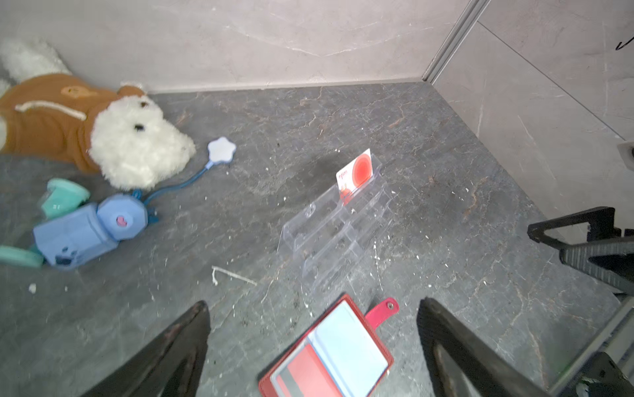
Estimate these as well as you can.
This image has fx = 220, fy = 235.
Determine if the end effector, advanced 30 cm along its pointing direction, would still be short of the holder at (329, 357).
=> nope
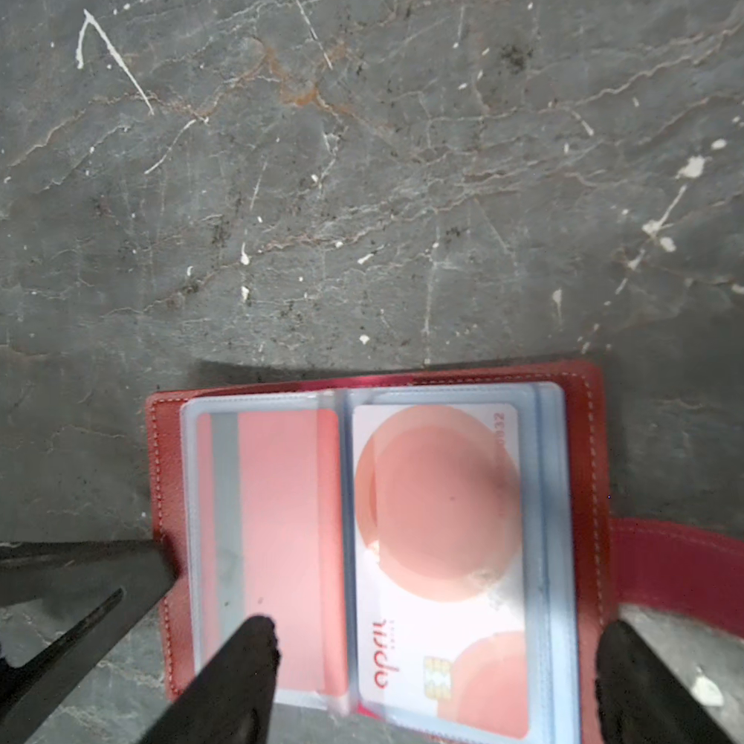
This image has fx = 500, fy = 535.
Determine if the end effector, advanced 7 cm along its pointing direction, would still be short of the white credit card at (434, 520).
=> nope
